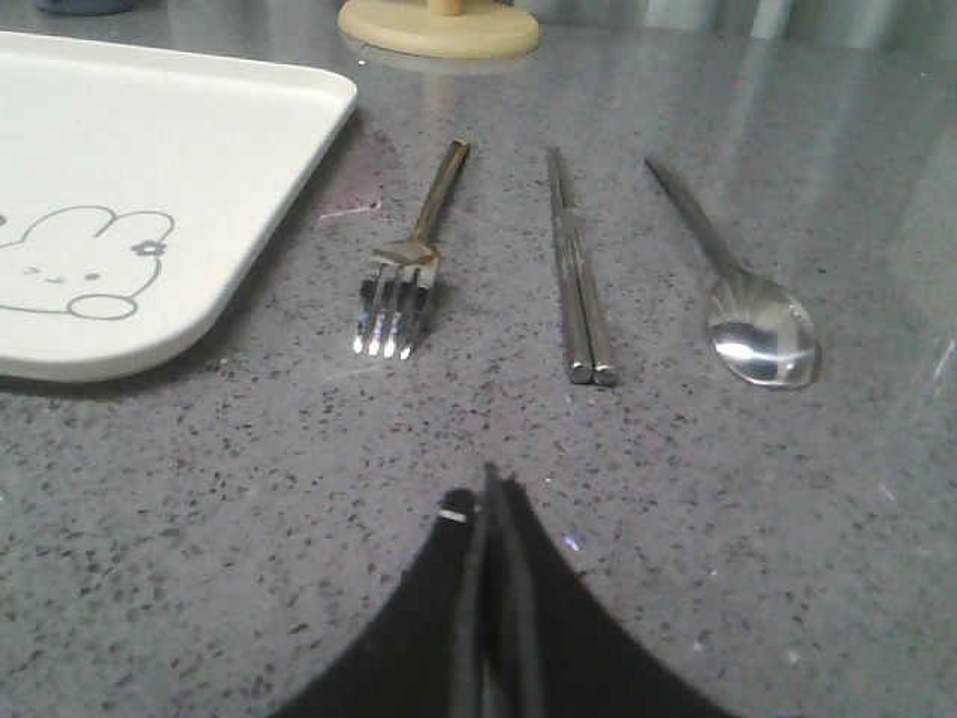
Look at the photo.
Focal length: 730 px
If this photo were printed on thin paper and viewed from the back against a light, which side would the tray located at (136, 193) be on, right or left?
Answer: right
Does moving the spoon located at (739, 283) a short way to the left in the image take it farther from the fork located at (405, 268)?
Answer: no
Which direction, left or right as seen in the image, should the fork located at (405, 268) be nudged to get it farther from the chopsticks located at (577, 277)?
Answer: left
